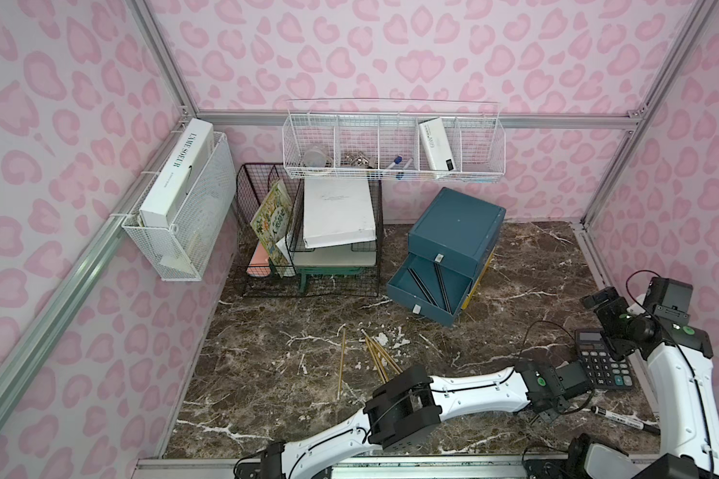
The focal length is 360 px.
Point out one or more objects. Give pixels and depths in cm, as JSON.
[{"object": "black pencils in drawer", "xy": [426, 293], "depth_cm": 95.1}, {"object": "green stool frame", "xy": [303, 271], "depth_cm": 97.7}, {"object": "white paper stack", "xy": [336, 213], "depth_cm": 90.4}, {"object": "white small box", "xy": [433, 131], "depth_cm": 92.6}, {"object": "black wire file rack", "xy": [297, 236], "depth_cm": 94.9}, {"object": "colorful picture book", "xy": [270, 223], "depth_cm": 100.0}]
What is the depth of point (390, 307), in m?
1.02
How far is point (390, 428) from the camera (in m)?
0.56
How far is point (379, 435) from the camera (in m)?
0.57
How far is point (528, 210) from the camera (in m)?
1.24
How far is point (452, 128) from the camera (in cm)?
97.2
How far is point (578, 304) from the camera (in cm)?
102.1
